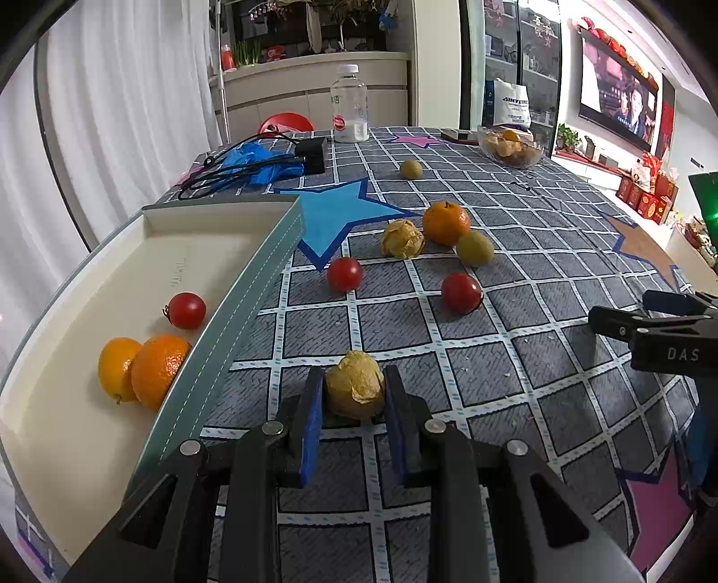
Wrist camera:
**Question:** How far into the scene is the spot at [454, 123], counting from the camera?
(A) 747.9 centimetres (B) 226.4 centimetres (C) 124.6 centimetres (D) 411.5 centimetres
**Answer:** C

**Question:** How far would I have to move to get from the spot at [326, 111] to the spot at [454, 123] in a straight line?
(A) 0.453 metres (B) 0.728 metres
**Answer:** B

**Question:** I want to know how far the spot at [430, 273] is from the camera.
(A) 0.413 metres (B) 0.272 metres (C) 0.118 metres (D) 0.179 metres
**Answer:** D

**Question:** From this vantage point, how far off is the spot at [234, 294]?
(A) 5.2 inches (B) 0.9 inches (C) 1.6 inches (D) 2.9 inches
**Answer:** A

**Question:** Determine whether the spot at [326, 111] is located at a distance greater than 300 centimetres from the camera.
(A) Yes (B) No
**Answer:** B

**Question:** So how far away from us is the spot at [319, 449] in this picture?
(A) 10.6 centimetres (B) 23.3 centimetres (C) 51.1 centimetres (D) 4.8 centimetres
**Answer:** A

